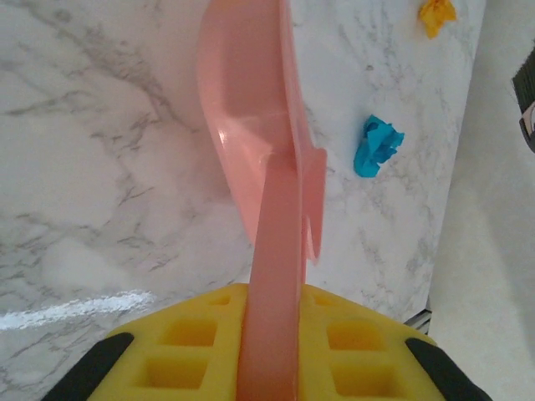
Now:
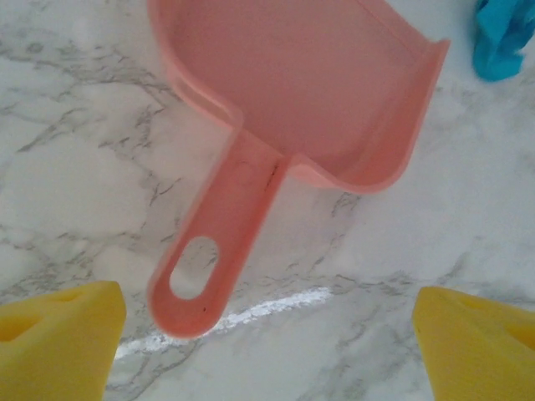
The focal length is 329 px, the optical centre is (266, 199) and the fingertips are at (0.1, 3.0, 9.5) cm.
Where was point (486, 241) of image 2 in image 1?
[328, 286]
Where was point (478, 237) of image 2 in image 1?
[324, 282]
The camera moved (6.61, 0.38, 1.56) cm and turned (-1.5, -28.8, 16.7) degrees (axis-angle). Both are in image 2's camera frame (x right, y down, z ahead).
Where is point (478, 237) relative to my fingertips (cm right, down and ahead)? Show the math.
Same point in image 1: (324, 282)
Lens distortion: small
Corrected for the turn = (324, 282) rotated by (1.5, 28.8, -16.7) degrees = (557, 240)
Disparity in x = 557 - 478 = 79 px
Pixels from centre = 557 - 266 = 291 px
Depth = (focal length · move right - pixels from centre · move ahead) / disparity = (329 · 6.61 - 291 · 1.56) / 79 = (2174.69 - 453.96) / 79 = 1720.73 / 79 = 21.8 cm
Right of the camera ≈ 14.3 cm
Down from the camera ≈ 2.6 cm
Offset = (right, down, depth) - fingertips = (14.3, 2.6, 21.8) - (0.1, 3.0, 9.5) = (14.2, -0.4, 12.3) cm
Would the fingertips close on that exact spot? no
